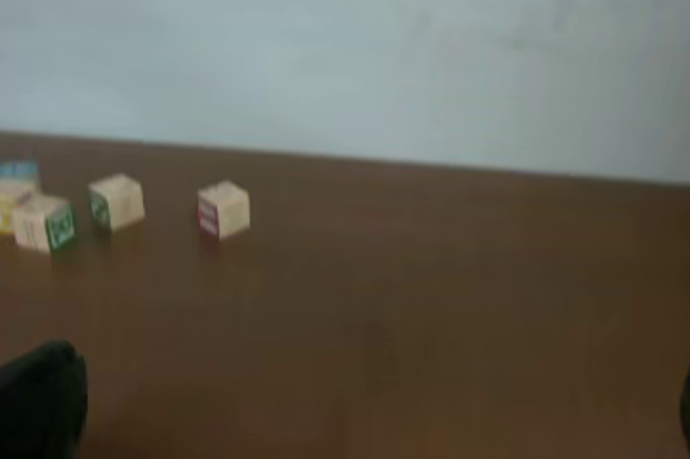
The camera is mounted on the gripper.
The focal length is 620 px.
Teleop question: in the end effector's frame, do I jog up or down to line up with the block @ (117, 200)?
down
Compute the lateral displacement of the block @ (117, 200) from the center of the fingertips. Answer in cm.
21.3 cm left
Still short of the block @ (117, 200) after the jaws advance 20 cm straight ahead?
yes
